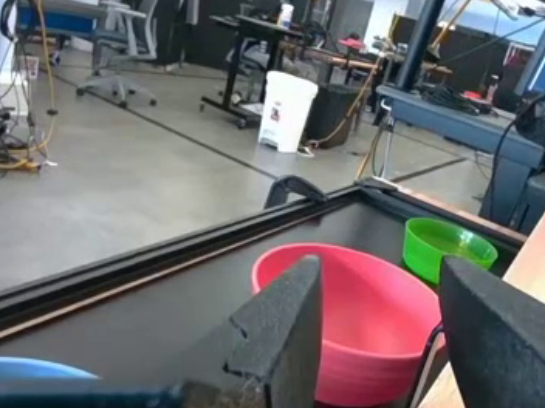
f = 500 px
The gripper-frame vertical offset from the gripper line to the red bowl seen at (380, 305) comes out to 18.3 centimeters down.
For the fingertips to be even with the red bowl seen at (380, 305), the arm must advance 27.1 centimeters.
